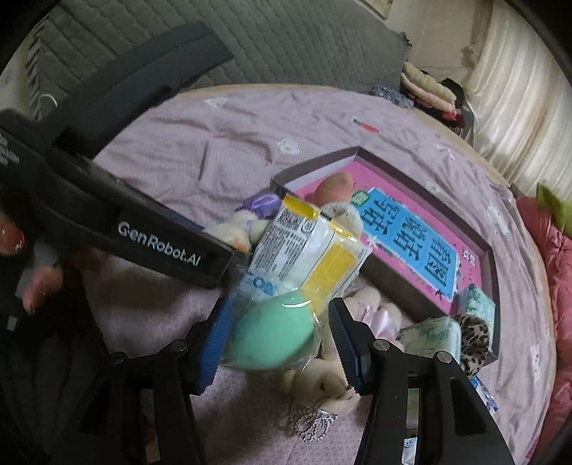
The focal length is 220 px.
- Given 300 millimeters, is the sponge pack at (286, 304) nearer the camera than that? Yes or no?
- Yes
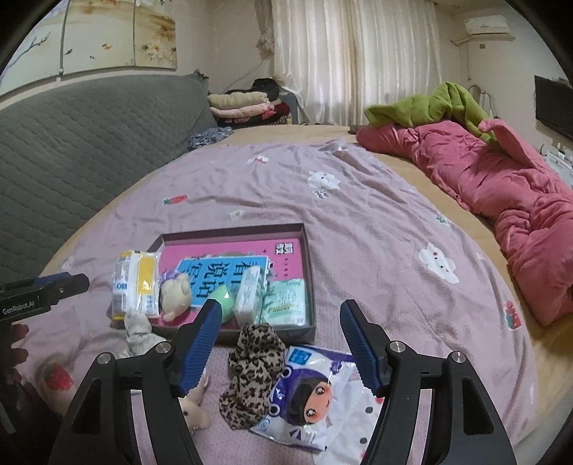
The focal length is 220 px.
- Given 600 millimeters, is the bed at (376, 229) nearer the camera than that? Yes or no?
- Yes
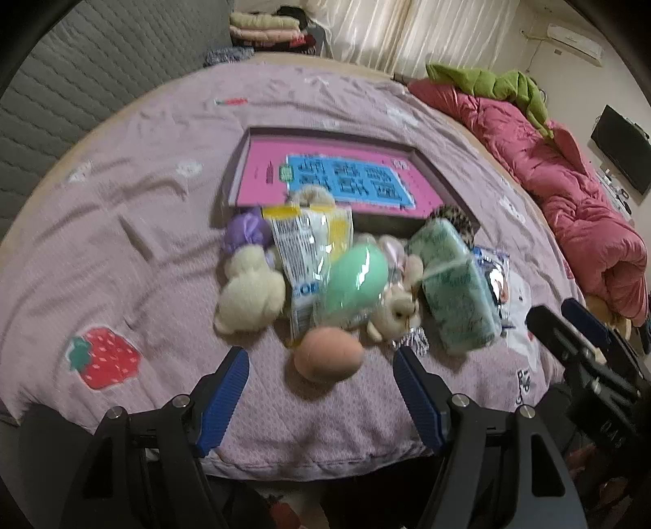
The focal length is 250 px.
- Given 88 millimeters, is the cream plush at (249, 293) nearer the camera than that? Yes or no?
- No
